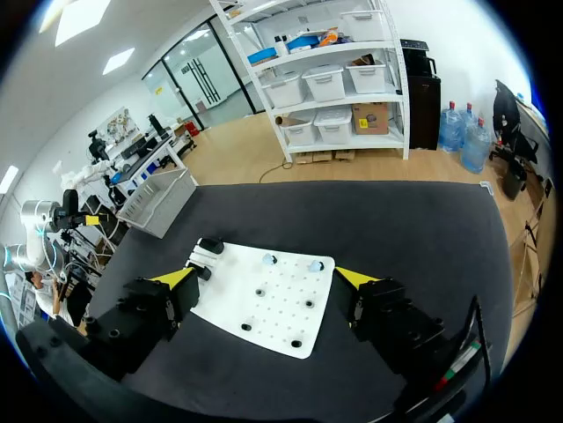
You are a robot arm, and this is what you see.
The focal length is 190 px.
### Given the surface at [358, 205] and the surface at [204, 90], return the one farther from the camera.
The surface at [204, 90]

### depth of the surface at [122, 254]
21 inches

### Do you think the surface at [403, 176] or the surface at [122, 192] is closer to the camera?
The surface at [403, 176]

### Estimate the distance from the camera to the surface at [218, 199].
20 inches

### Depth estimate for the surface at [193, 68], please.
113 inches

